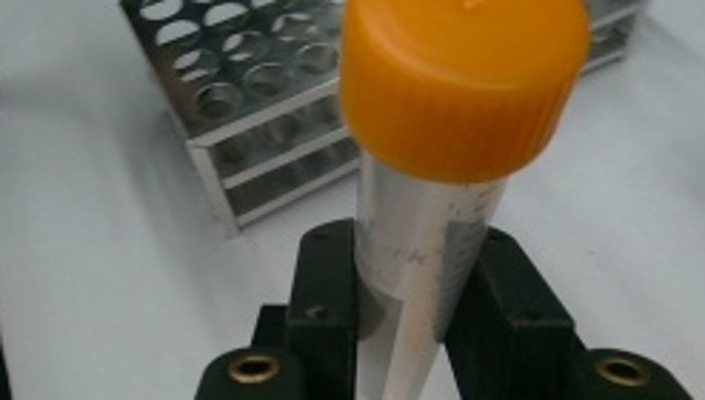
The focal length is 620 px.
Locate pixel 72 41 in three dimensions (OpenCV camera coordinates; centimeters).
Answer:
(-17.8, -10.1, 39.3)

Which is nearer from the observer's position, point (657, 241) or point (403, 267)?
point (403, 267)

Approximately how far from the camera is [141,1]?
293 mm

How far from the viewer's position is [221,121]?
246 mm

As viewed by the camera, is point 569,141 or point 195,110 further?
point 569,141

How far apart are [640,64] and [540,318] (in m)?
0.324

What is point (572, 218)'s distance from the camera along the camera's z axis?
29.7cm

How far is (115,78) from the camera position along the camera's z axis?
372mm

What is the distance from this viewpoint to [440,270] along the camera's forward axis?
70mm

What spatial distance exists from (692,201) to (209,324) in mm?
234

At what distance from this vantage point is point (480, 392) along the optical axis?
0.279 ft

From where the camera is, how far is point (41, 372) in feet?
0.868

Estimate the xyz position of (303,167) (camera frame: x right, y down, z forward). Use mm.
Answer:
(-24, -16, 300)

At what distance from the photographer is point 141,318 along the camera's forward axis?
0.913 ft

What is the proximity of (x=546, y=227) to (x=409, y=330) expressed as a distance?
0.743 ft

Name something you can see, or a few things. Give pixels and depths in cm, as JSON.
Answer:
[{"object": "orange screw cap", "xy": [466, 70], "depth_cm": 4.1}, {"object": "metal rack", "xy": [306, 64], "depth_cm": 26.3}]

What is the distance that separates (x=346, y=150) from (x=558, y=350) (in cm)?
23.6

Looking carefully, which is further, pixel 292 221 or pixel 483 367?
pixel 292 221
